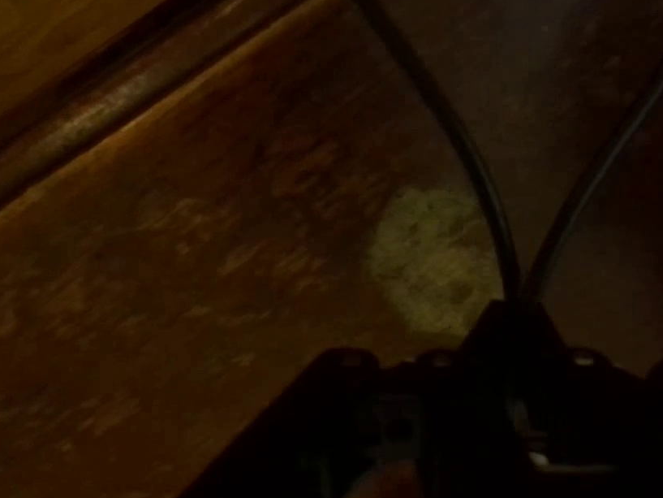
Input: What's the distance from my viewpoint to point (92, 235), in centimeters? Leave out the unit.
Output: 20.4
Input: What's the distance from my viewpoint to point (487, 136), in centimeters? Leave out the unit.
Output: 20.9
Input: What's the distance from my viewpoint to point (56, 63), in centimeters? Leave out the unit.
Output: 104.2
